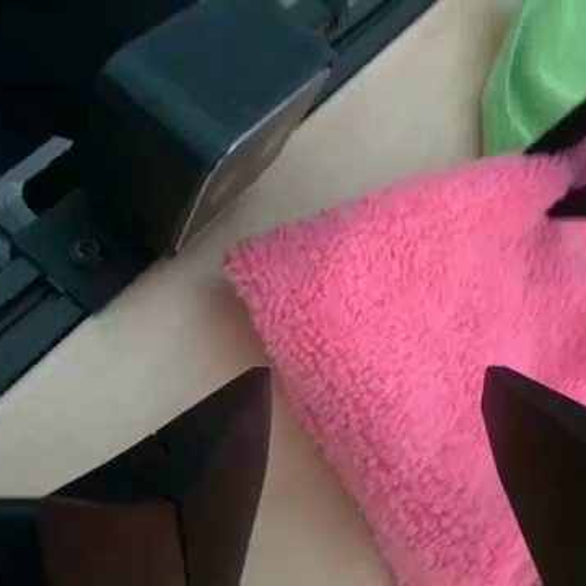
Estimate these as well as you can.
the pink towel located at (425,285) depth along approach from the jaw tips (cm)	5
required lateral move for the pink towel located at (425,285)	right
